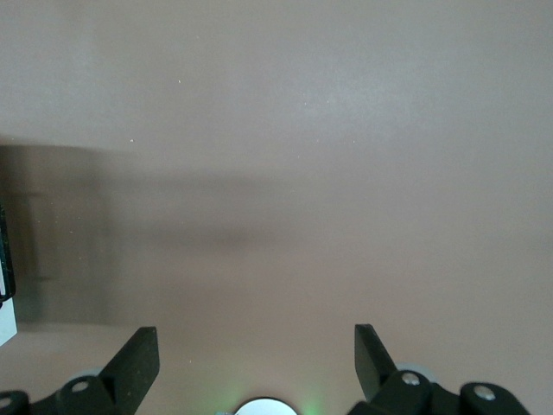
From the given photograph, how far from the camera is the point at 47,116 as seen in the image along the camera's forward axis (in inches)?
23.13

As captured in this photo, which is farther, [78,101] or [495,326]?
[495,326]

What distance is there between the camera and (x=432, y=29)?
1.757ft

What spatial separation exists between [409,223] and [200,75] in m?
0.449

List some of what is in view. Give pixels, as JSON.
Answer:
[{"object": "white drawer panel", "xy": [6, 305]}]

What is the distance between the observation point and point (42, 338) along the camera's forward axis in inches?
27.18

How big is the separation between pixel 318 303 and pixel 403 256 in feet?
0.602

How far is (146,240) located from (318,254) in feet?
1.071

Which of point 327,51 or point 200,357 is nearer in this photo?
point 327,51

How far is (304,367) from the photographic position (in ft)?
2.242

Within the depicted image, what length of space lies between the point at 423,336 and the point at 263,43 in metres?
0.622

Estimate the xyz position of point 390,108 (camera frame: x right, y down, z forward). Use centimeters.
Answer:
(19.0, -17.0, 56.5)

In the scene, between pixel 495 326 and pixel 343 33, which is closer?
pixel 343 33

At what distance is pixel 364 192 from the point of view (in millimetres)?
598

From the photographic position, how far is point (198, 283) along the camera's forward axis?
650mm

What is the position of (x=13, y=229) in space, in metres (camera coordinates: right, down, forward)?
(-0.511, 0.040, 0.638)

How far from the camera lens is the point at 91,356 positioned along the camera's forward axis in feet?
2.288

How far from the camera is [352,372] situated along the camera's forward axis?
0.682 m
